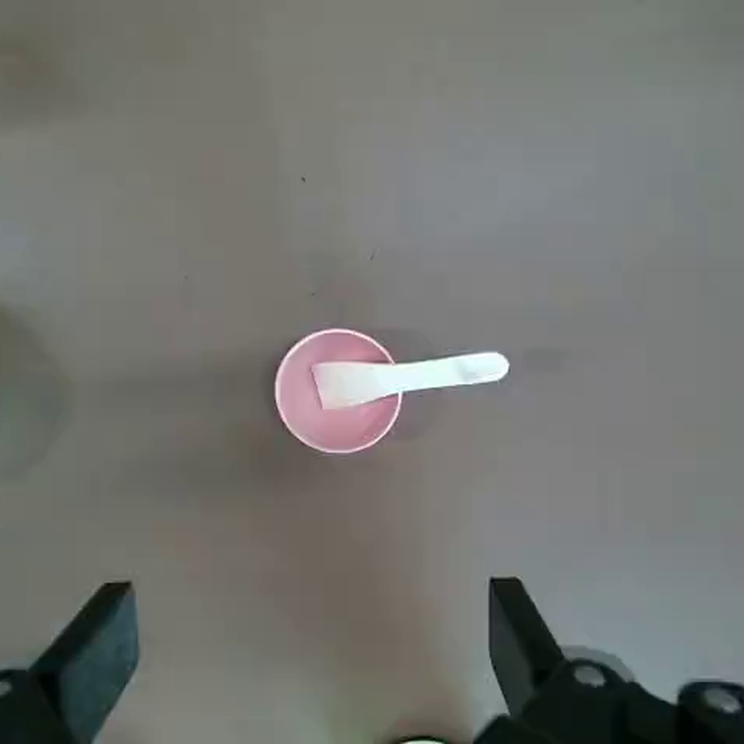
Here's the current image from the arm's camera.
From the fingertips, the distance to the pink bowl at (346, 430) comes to 44.1 cm.
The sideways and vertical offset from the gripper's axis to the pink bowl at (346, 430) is 0.3 cm right and 5.1 cm down.
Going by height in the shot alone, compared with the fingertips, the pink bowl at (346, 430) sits higher.
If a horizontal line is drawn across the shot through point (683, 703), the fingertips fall above it.
